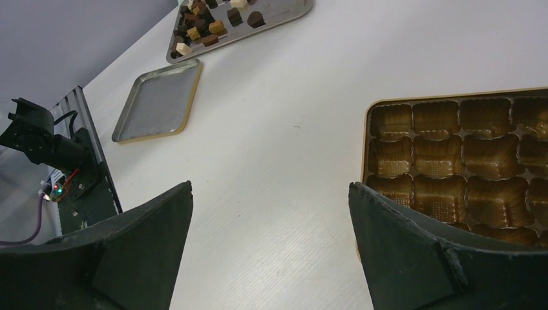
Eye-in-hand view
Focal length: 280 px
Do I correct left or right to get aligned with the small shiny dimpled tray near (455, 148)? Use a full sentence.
The small shiny dimpled tray near (455, 148) is positioned to the gripper's right.

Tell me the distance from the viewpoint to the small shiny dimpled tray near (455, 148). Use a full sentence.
The camera's distance to the small shiny dimpled tray near (455, 148) comes out to 27.1cm.

